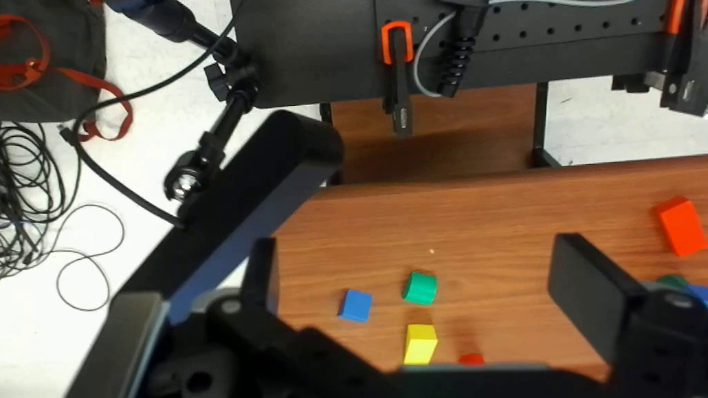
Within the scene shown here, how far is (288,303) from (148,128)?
939mm

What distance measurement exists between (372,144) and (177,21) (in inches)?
38.04

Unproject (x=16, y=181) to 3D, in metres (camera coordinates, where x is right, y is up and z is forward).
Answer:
(-0.951, 0.050, 1.381)

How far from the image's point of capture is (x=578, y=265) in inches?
5.61

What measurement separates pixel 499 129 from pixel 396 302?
79.3cm

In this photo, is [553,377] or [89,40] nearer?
[553,377]

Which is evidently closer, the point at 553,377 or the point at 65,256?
the point at 553,377

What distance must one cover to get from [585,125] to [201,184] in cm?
127.9

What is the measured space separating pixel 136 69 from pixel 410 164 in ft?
2.428

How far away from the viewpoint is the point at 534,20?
496 millimetres

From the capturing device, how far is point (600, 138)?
136.2cm

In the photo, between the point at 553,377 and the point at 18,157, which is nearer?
the point at 553,377

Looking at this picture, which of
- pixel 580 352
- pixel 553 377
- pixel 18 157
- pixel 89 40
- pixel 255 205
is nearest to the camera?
pixel 553 377

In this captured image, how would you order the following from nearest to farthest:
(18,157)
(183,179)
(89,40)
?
(183,179)
(89,40)
(18,157)

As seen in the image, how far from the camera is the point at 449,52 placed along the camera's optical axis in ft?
1.650

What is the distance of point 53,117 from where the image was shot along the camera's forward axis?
1.142 meters

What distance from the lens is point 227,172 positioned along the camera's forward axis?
0.243 meters

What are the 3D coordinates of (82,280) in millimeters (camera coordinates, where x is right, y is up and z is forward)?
(-847, -256, 1541)

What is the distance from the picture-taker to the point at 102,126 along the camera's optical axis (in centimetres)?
133.0

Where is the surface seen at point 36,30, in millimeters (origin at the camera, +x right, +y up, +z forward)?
(-670, 355, 1035)

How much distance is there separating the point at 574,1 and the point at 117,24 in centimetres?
109.9

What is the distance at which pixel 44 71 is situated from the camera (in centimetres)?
104.4

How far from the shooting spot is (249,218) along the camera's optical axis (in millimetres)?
236
